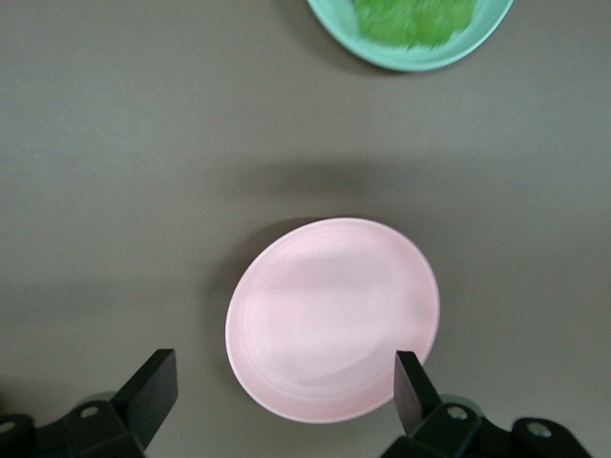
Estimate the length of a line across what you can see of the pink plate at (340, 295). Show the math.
True size ≈ 19.6 cm
Edge pixels: (259, 402), (403, 236)
Size in pixels = √((403 − 259)² + (402 − 236)²) = 220 px
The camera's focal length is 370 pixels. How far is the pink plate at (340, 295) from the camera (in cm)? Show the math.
Distance = focal length × true size / size in pixels = 370 × 19.6 / 220 = 33.0 cm
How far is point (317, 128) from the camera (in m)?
0.32
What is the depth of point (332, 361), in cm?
35.9
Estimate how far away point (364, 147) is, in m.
0.33
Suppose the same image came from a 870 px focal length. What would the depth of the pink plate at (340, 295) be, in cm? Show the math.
Distance = focal length × true size / size in pixels = 870 × 19.6 / 220 = 77.5 cm
